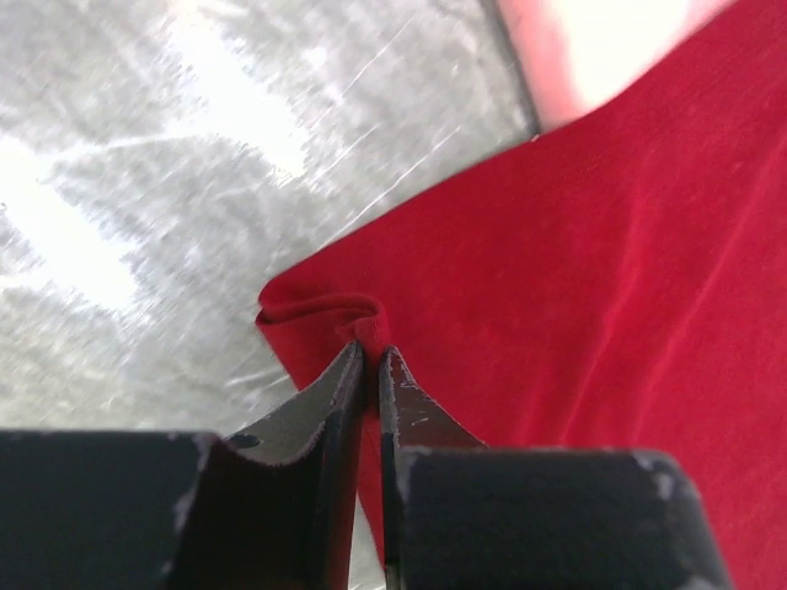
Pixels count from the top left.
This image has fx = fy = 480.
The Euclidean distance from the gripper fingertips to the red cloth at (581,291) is 4.9 in.
